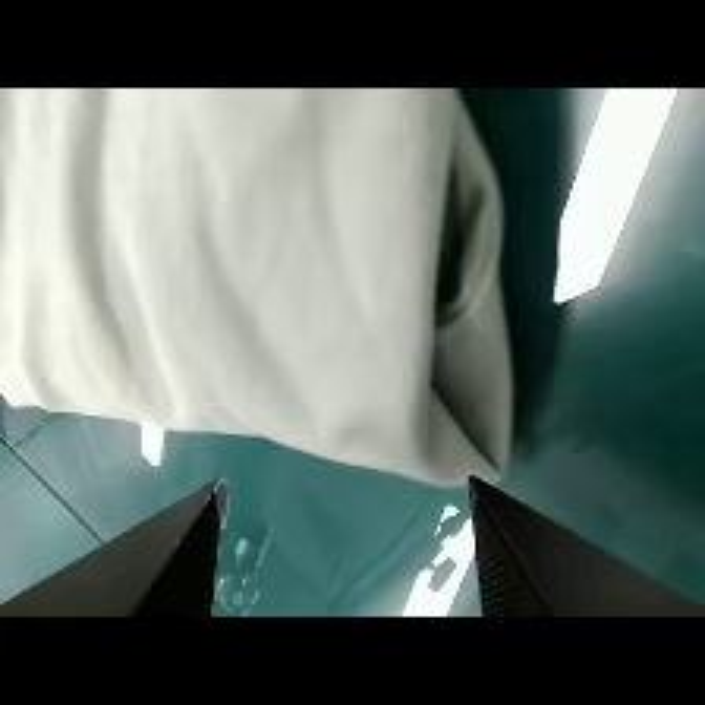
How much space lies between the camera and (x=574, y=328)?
155 millimetres

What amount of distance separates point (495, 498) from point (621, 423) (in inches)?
1.23

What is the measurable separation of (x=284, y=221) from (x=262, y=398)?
0.151 feet

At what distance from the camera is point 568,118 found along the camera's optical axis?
0.463ft

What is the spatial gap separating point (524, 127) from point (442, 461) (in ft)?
0.250

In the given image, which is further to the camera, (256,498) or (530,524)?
(256,498)

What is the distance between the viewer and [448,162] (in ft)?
0.488

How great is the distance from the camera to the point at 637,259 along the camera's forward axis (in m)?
0.141

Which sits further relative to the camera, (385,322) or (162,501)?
(162,501)

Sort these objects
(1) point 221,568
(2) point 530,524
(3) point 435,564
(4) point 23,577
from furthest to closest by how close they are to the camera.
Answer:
1. (4) point 23,577
2. (1) point 221,568
3. (3) point 435,564
4. (2) point 530,524

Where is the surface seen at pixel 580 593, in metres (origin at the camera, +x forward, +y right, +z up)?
(0.118, 0.045, -0.033)

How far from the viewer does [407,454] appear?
0.562 feet

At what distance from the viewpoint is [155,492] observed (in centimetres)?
30.9

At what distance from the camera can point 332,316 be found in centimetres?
16.8

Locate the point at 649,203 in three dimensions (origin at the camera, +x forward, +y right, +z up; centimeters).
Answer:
(13.6, 6.5, 3.5)

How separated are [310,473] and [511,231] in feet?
0.352

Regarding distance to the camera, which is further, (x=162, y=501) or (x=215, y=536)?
(x=162, y=501)

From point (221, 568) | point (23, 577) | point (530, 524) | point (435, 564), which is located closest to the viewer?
point (530, 524)

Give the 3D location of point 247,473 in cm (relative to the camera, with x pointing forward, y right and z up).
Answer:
(25.7, -2.1, -2.9)

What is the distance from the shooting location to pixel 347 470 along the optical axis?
0.220m

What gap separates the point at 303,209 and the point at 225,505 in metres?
0.143

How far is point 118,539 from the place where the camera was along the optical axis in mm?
130

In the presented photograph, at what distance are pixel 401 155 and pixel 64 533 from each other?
316 mm
